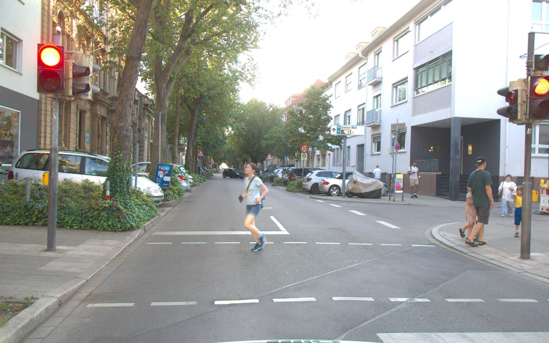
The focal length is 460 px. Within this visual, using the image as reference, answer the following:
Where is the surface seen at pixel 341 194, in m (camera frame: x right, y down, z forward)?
(3.67, 1.44, 27.09)

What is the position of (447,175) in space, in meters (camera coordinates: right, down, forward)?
(9.58, 0.36, 26.31)

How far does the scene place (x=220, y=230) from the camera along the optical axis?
35.5 feet

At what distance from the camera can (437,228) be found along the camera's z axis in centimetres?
1185

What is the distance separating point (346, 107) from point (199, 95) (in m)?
17.9

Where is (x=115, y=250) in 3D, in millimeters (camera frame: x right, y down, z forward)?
(-2840, 1356, 8019)

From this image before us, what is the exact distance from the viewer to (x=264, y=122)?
64.6 m

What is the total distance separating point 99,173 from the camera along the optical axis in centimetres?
1387

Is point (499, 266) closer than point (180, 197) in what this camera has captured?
Yes

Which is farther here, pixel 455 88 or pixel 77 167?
pixel 455 88

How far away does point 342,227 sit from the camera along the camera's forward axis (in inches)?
462

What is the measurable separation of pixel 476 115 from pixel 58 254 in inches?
839

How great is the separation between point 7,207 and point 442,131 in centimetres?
2492

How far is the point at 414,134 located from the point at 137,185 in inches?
786

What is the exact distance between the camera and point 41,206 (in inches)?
385

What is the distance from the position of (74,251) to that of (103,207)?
8.31ft

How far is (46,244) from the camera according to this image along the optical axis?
8.06 meters

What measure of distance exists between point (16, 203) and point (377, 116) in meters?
28.9

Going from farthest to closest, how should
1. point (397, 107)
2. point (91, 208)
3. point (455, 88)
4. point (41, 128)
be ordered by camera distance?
point (397, 107) > point (455, 88) > point (41, 128) > point (91, 208)

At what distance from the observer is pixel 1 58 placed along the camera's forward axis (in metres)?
17.4

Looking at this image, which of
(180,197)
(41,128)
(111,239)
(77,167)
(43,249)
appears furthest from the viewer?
(41,128)

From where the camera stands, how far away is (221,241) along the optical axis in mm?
9333

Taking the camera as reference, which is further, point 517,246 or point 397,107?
point 397,107
